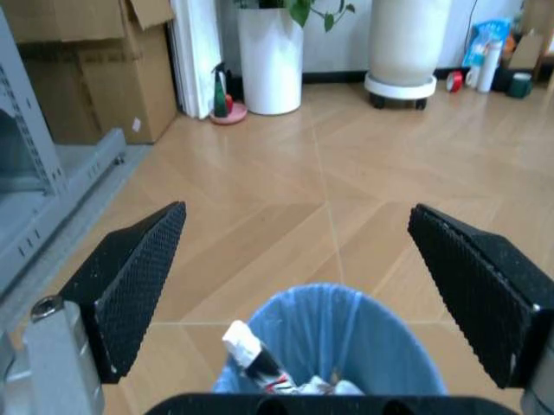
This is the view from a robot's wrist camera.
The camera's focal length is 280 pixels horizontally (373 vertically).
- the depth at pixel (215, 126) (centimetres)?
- around 150.4 cm
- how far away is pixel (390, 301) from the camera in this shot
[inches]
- around 27.2 in
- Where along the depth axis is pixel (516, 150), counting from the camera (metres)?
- around 1.218 m
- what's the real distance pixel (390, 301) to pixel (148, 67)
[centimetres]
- around 127.8 cm
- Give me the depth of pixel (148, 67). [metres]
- around 1.316 m
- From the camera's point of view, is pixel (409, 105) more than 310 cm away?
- no
